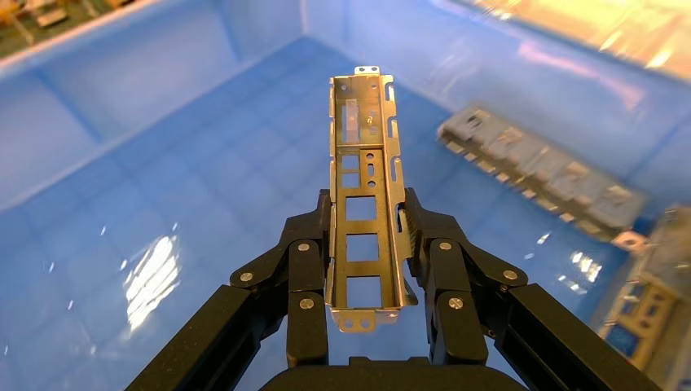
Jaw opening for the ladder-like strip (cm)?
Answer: 3.5
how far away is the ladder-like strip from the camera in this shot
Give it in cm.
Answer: 20.1
